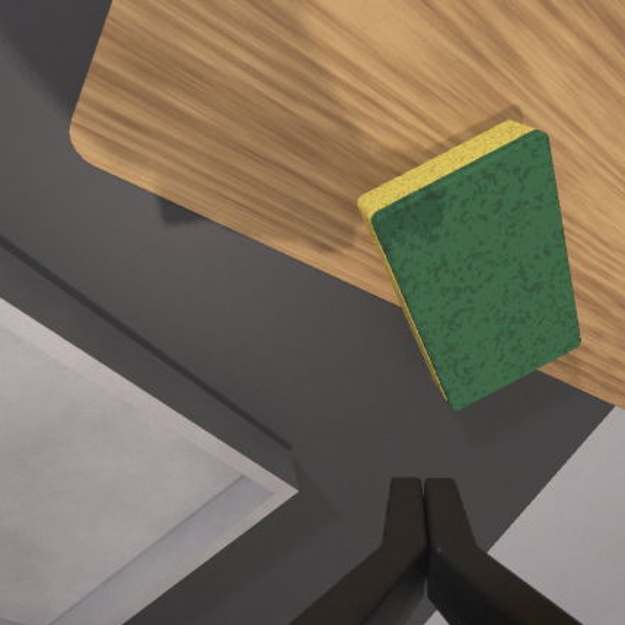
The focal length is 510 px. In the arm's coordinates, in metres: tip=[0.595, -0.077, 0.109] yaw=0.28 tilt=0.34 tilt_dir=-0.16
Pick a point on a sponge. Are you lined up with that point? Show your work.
Sponge: pixel (480, 260)
Going straight down, the gripper lands at: (317, 281)
Offset right in the picture ≈ 0.057 m
Offset up in the picture ≈ 0.015 m
Picture right, in the arm's axes = (cos(yaw), sin(yaw)) = (cos(0.28), sin(0.28)) = (0.961, 0.276)
Picture up, in the arm's axes = (-sin(yaw), cos(yaw)) = (-0.276, 0.961)
Move = offset right × picture right + offset up × picture up = 0.057 × (0.961, 0.276) + 0.015 × (-0.276, 0.961) = (0.051, 0.030) m
New position = tip + move = (0.595, -0.077) + (0.051, 0.030) = (0.646, -0.047) m
Distance to move = √(0.051² + 0.030²) = 0.059 m
Lined up (within 0.02 m)? 0.059 ≥ 0.02, so no
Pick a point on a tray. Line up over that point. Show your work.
Tray: pixel (54, 465)
Going straight down, the gripper lands at: (317, 281)
Offset right in the picture ≈ -0.115 m
Offset up in the picture ≈ -0.069 m
Picture right, in the arm's axes = (cos(yaw), sin(yaw)) = (cos(0.28), sin(0.28)) = (0.961, 0.276)
Picture up, in the arm's axes = (-sin(yaw), cos(yaw)) = (-0.276, 0.961)
Move = offset right × picture right + offset up × picture up = -0.115 × (0.961, 0.276) + (-0.069) × (-0.276, 0.961) = (-0.091, -0.098) m
New position = tip + move = (0.595, -0.077) + (-0.091, -0.098) = (0.504, -0.175) m
Distance to move = √((-0.091)² + (-0.098)²) = 0.134 m
Already lined up (within 0.02 m)? 0.134 ≥ 0.02, so no
